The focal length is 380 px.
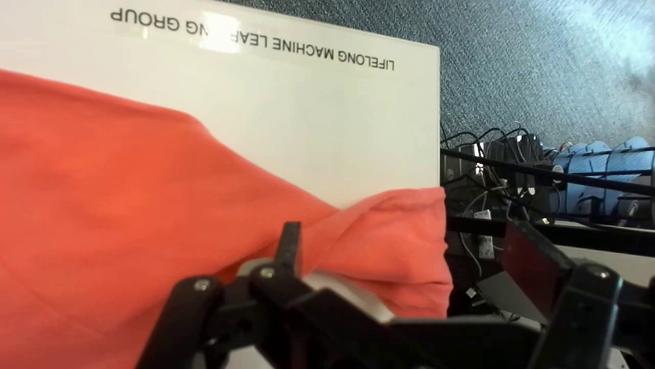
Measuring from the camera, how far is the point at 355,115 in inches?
9.01

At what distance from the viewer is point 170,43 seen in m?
0.184

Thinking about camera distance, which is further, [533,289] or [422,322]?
[533,289]

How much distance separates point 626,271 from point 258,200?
714mm

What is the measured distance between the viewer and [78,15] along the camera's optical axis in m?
0.167

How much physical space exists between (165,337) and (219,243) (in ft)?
0.331

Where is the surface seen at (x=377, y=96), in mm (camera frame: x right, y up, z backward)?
(31, 56, -236)

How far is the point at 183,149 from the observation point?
185 mm

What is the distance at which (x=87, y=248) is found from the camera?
6.52 inches

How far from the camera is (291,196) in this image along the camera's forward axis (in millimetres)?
207

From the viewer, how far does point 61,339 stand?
0.161 metres

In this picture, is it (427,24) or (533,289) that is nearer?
(533,289)

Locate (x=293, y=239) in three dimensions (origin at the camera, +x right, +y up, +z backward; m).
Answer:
(-0.013, -0.020, -0.137)

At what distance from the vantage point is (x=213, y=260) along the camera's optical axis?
0.184 m

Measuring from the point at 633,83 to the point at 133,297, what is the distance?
2.252 meters

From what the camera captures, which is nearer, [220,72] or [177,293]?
[177,293]

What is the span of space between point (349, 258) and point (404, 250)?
0.037 m

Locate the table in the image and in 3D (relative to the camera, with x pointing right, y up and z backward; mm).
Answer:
[327, 127], at (-1, 34, -221)
